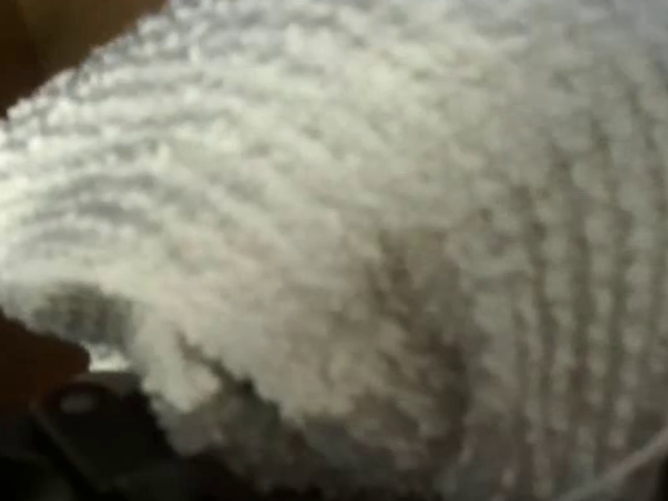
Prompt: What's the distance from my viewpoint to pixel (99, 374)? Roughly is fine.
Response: It's roughly 128 mm from the lens.

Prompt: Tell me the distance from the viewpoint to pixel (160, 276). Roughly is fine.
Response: Roughly 123 mm.

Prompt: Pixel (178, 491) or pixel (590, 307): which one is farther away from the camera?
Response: Pixel (590, 307) is further.

